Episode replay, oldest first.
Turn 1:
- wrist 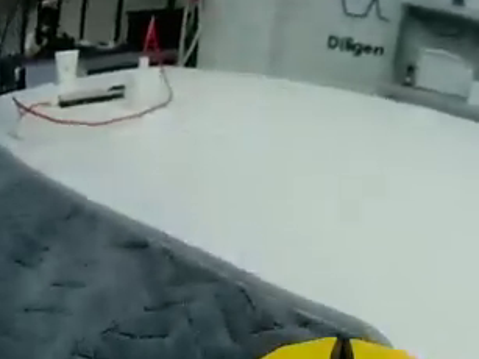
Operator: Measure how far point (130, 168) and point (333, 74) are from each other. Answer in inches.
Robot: 96.7 in
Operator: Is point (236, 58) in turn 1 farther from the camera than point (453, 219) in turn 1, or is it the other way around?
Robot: Point (236, 58) in turn 1
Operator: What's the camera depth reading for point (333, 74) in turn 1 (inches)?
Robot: 96.1 in
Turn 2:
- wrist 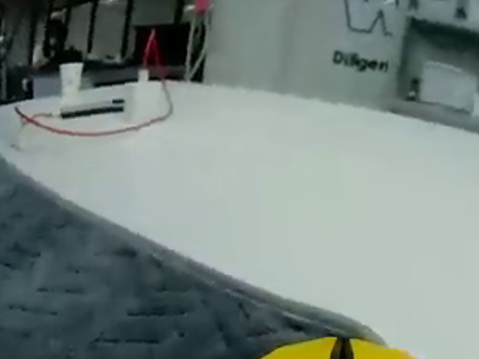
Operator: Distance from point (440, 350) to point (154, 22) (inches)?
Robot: 176.8 in
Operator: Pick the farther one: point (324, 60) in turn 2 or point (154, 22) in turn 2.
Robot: Point (154, 22) in turn 2
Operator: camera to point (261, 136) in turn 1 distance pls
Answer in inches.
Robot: 14.5 in
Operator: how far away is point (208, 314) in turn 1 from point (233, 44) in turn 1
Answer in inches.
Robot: 107.1 in
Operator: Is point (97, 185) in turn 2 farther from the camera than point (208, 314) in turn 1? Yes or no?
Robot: Yes
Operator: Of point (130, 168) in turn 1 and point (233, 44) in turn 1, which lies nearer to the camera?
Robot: Point (130, 168) in turn 1
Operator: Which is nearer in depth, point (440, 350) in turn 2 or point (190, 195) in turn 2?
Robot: Point (440, 350) in turn 2
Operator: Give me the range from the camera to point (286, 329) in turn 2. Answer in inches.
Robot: 4.7 in
